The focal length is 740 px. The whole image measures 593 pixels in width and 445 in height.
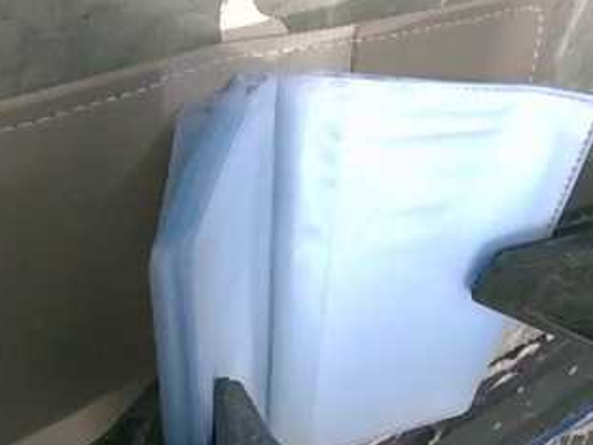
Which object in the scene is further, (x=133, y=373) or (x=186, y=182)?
(x=133, y=373)

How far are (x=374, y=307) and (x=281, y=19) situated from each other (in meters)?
0.065

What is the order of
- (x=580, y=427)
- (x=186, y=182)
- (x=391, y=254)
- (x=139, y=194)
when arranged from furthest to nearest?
1. (x=580, y=427)
2. (x=391, y=254)
3. (x=139, y=194)
4. (x=186, y=182)

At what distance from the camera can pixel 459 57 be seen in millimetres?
176

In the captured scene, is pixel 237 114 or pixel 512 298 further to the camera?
pixel 512 298

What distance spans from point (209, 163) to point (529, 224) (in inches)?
3.28

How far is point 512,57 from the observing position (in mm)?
189

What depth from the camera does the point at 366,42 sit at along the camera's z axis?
15.9 cm

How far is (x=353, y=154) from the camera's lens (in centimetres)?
14.7

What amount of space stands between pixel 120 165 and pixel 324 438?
88 millimetres

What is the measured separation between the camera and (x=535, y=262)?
0.541ft

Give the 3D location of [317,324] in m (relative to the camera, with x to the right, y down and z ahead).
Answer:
(0.004, 0.023, 0.163)

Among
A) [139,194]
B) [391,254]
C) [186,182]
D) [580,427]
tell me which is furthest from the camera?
[580,427]

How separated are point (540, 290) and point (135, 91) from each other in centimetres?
9.8

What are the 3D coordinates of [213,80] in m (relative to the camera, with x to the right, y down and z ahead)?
(-0.016, -0.026, 0.139)

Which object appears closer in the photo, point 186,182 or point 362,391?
point 186,182

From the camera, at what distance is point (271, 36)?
145 millimetres

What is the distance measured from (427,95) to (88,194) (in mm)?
66

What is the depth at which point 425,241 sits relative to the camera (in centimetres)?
16.4

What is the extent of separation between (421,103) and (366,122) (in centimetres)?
1.1

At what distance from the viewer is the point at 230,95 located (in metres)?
0.133

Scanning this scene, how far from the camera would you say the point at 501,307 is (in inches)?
6.84

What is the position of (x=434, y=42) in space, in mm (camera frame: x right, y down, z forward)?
(30, -39, 170)
